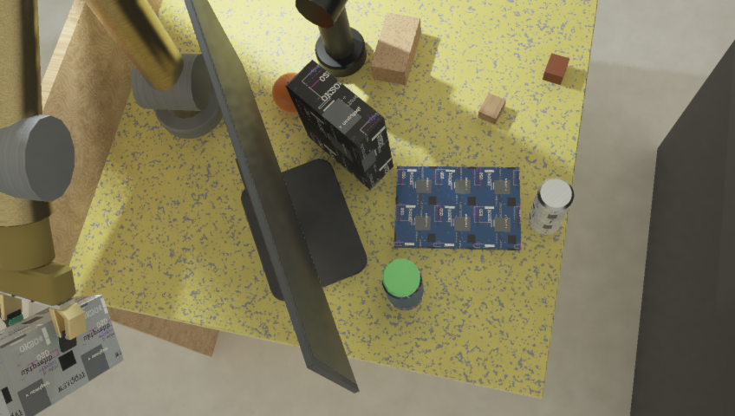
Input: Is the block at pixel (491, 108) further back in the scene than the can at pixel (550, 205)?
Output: yes
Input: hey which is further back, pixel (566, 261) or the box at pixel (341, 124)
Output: pixel (566, 261)
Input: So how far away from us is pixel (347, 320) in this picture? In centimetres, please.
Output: approximately 113.6 centimeters
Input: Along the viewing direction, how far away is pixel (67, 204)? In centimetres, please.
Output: approximately 118.3 centimeters
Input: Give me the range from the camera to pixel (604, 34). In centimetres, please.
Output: approximately 218.2 centimeters
